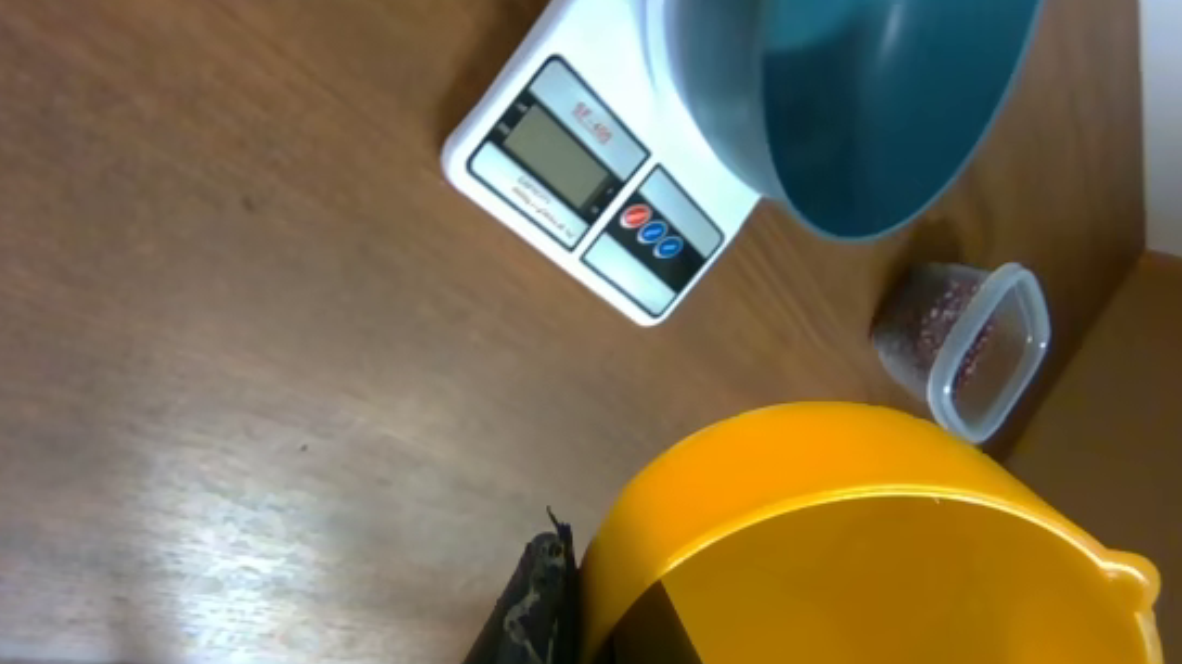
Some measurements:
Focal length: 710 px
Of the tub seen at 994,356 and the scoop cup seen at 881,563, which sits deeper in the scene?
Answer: Probably the tub.
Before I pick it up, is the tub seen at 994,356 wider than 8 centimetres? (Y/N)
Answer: Y
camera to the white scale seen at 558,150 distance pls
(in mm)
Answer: 284 millimetres from the camera.
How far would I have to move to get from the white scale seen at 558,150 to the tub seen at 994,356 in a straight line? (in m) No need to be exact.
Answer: ~0.48 metres
